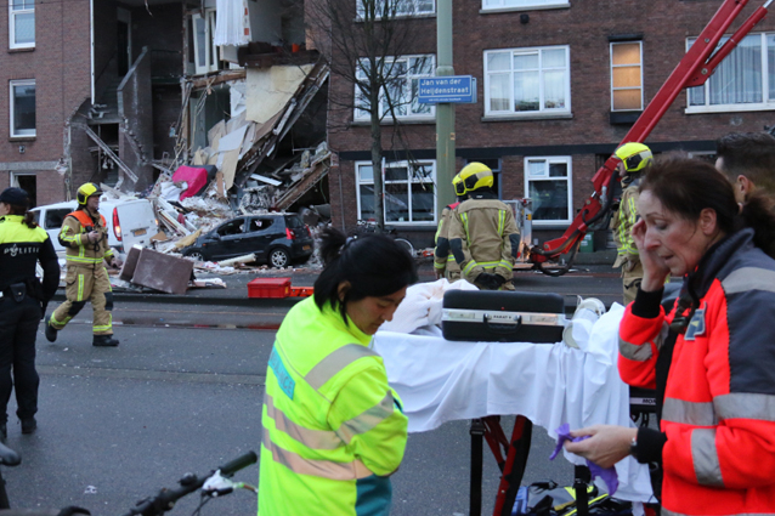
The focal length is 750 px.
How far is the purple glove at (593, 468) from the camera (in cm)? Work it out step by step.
Opposite edges: (556, 443), (618, 481)
True size ≈ 25.4 cm
Apparent size = √((618 - 556)² + (481 - 443)²) = 73 px
Distance from the camera = focal length · true size / apparent size = 750 · 25.4 / 73 = 261.0 cm
